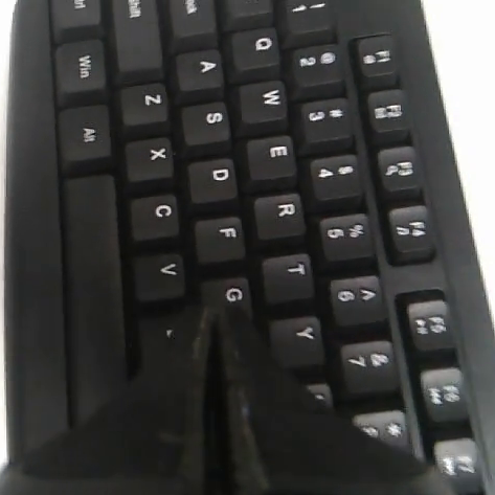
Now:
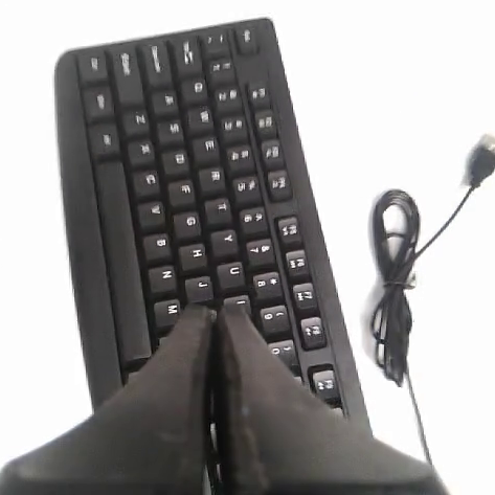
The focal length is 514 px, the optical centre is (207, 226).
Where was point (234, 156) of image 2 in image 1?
[326, 178]
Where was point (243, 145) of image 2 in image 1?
[343, 158]
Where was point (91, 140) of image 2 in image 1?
[62, 135]
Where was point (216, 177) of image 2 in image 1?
[287, 217]
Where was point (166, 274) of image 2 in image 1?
hidden
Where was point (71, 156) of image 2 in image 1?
[26, 162]
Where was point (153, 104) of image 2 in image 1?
[178, 74]
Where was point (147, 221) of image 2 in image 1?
[151, 295]
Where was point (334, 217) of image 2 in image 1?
out of view
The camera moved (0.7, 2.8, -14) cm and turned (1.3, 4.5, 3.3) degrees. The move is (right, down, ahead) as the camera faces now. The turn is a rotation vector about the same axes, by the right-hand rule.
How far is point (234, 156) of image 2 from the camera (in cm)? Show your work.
Same point in image 1: (326, 178)
Lens distortion: small
Corrected for the turn = (326, 178) rotated by (-1.3, -4.5, -3.3) degrees = (281, 185)
Disparity in x = 281 - 234 = 47 px
Pixels from centre = 281 - 207 = 74 px
Depth = (focal length * move right - pixels from centre * move ahead) / disparity = (514 * 0.7 - 74 * (-14)) / 47 = (359.8 - (-1036)) / 47 = 1395.8 / 47 = 29.7 cm
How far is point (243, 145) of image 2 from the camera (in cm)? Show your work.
Same point in image 1: (343, 158)
Lens distortion: small
Corrected for the turn = (343, 158) rotated by (-1.3, -4.5, -3.3) degrees = (297, 164)
Disparity in x = 297 - 243 = 54 px
Pixels from centre = 297 - 207 = 90 px
Depth = (focal length * move right - pixels from centre * move ahead) / disparity = (514 * 0.7 - 90 * (-14)) / 54 = (359.8 - (-1260)) / 54 = 1619.8 / 54 = 30.0 cm
